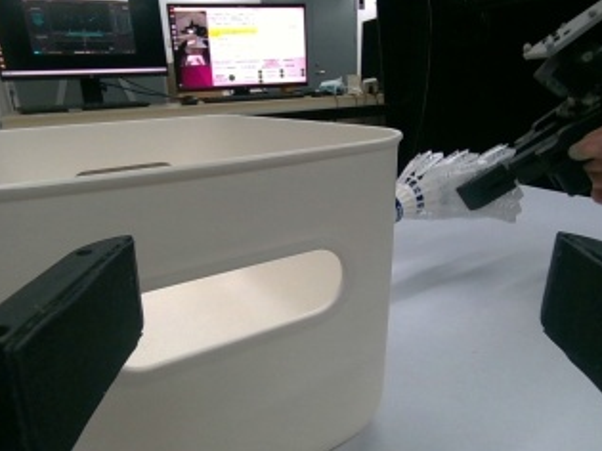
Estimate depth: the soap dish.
can't see any soap dish
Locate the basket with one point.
<178, 153>
